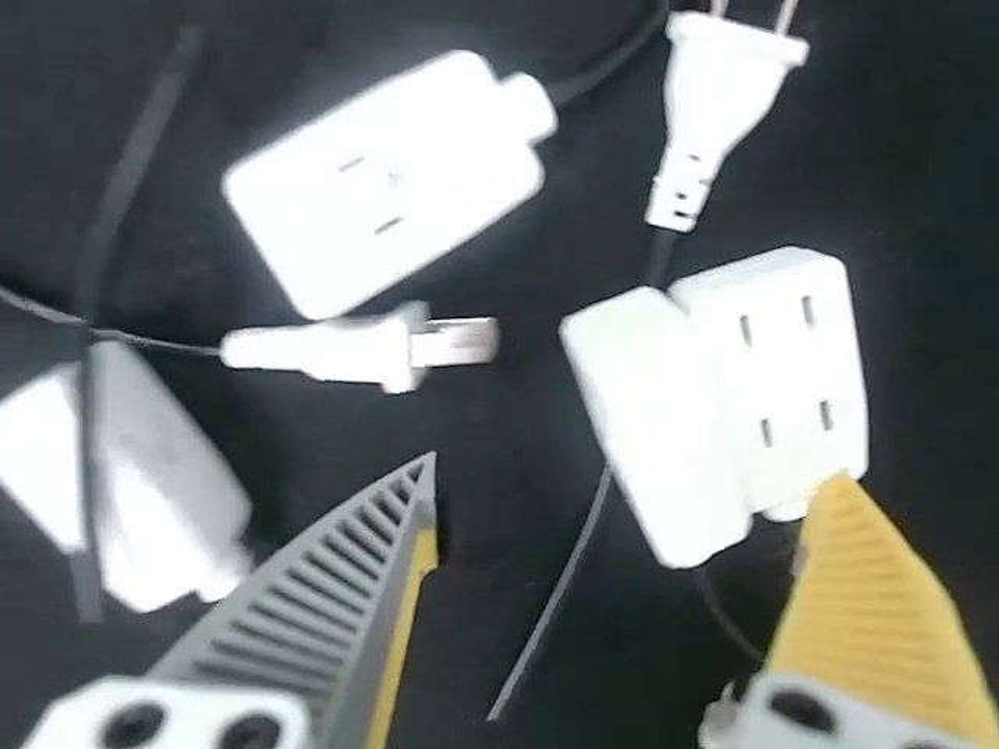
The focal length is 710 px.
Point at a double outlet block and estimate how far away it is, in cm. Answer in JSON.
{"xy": [773, 367], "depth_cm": 13.4}
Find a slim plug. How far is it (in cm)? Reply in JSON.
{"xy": [336, 351], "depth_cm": 13.4}
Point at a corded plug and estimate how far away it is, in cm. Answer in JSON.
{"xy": [721, 86], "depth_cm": 12.8}
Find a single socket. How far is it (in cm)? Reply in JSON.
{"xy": [391, 173], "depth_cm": 12.0}
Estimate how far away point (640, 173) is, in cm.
14.3
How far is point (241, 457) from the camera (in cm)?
15.7
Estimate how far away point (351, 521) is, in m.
0.105
